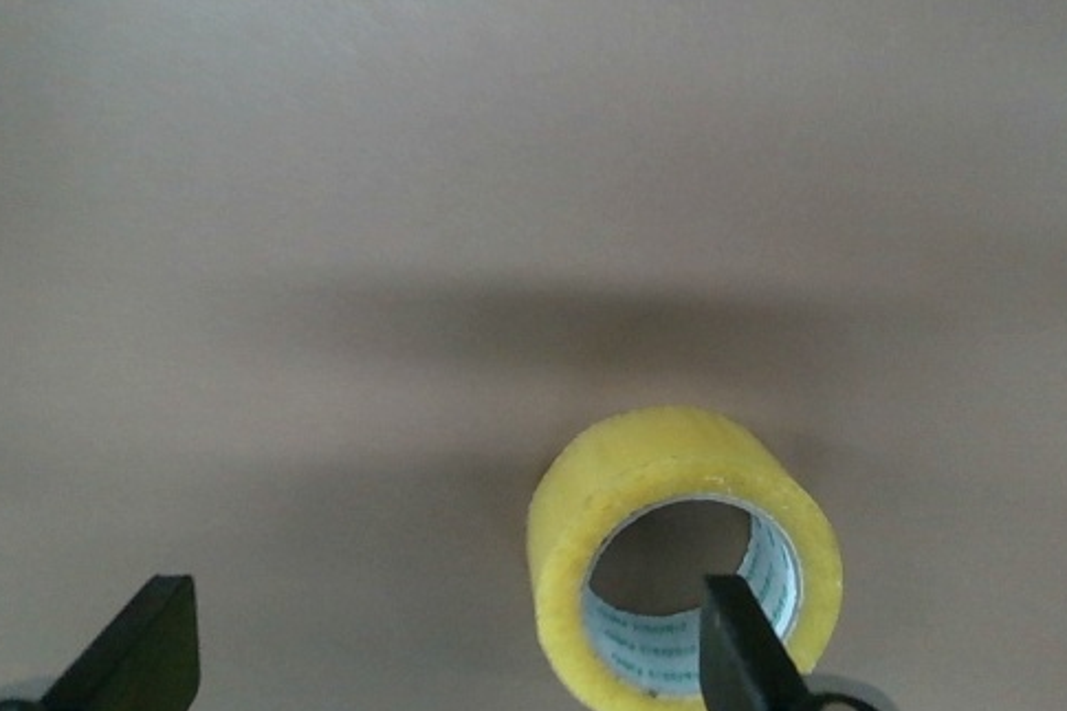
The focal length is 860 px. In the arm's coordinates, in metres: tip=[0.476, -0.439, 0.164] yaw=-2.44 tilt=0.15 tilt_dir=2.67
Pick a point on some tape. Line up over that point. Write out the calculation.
Tape: pixel (625, 663)
Going straight down, the gripper lands at: (450, 336)
Error right in the picture ≈ 0.061 m
Error up in the picture ≈ -0.114 m
Picture right, in the arm's axes = (cos(yaw), sin(yaw)) = (cos(-2.44), sin(-2.44)) = (-0.764, -0.645)
Picture up, in the arm's axes = (-sin(yaw), cos(yaw)) = (0.645, -0.764)
Move = error right × picture right + error up × picture up = 0.061 × (-0.764, -0.645) + (-0.114) × (0.645, -0.764) = (-0.120, 0.048) m
Goal = tip + move = (0.476, -0.439) + (-0.120, 0.048) = (0.356, -0.391) m
Distance to move = √((-0.120)² + 0.048²) = 0.129 m
Lined up to begin with (within 0.02 m)? 0.129 ≥ 0.02, so no
